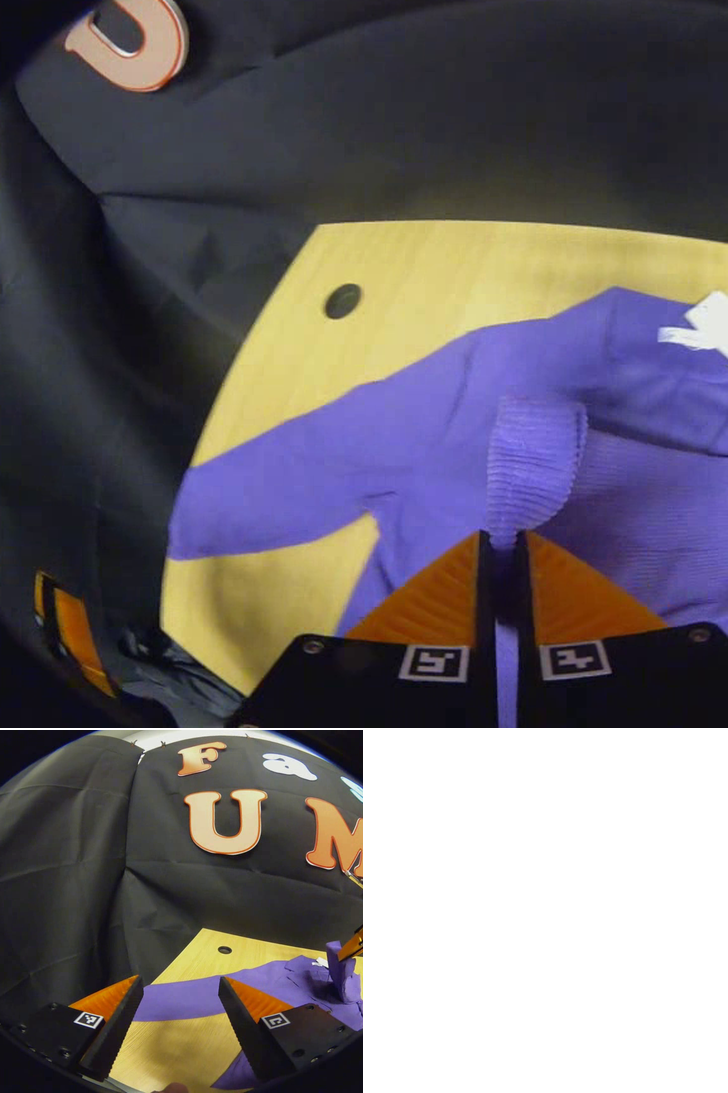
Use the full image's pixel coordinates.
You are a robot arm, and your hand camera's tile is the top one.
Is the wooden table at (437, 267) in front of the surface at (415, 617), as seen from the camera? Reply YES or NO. NO.
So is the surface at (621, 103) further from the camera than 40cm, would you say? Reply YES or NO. NO.
